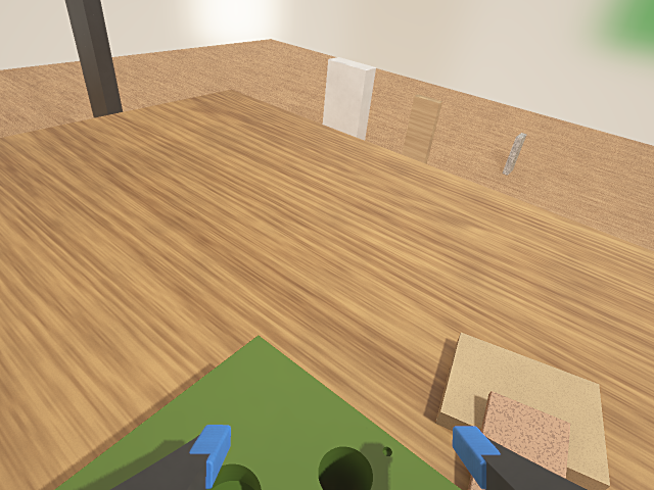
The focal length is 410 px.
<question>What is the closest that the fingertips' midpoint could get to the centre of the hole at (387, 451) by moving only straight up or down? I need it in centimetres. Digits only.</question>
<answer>3.1</answer>
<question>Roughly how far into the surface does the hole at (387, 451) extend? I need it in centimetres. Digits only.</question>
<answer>0.3</answer>
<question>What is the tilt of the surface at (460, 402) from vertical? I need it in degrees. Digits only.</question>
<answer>90</answer>
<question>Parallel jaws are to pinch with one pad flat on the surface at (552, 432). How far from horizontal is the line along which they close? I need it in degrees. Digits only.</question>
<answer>75</answer>
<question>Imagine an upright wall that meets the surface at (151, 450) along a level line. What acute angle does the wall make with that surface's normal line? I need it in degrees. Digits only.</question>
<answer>0</answer>
